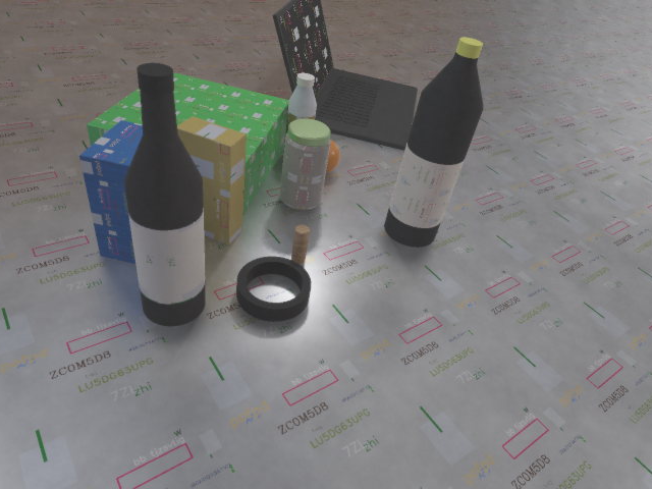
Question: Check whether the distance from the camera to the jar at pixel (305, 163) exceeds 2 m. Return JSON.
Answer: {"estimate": false}

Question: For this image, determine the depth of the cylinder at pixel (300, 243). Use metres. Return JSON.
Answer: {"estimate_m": 0.682}

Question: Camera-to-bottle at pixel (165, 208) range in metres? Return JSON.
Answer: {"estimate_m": 0.478}

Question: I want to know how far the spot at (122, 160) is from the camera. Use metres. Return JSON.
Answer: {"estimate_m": 0.566}

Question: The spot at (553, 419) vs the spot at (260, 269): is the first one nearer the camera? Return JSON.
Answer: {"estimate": true}

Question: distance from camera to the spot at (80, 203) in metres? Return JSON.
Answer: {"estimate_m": 0.741}

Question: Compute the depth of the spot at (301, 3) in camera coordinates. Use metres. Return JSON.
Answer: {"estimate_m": 1.049}

